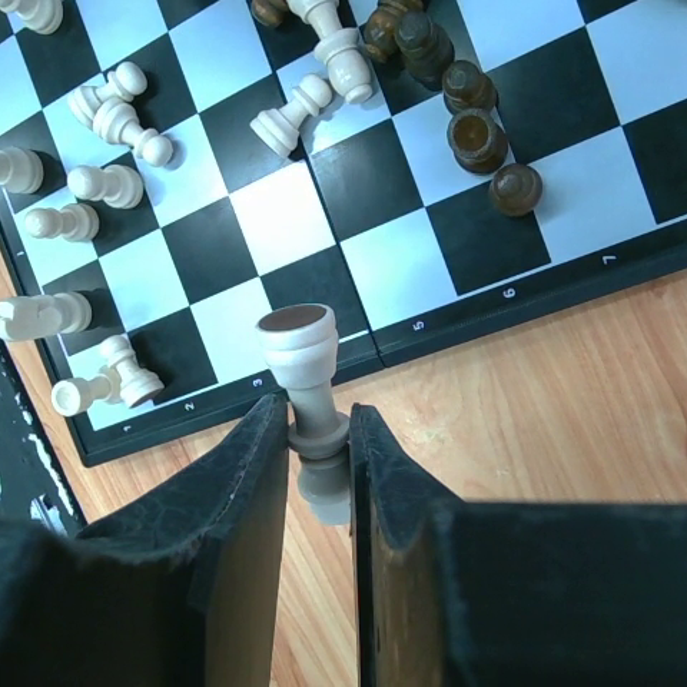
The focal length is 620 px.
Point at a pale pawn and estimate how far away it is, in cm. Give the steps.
Position in the image: (275, 125)
Edges: (266, 142), (326, 81)
Apparent size = √((326 - 266)² + (142 - 81)²) = 86 px
Actual size ≈ 2.8 cm
Depth = focal length · actual size / apparent size = 620 · 2.8 / 86 = 20.2 cm
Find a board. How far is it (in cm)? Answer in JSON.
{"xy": [654, 108], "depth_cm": 17.9}
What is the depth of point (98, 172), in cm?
21.6
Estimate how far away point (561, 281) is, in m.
0.194
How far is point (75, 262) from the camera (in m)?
0.248
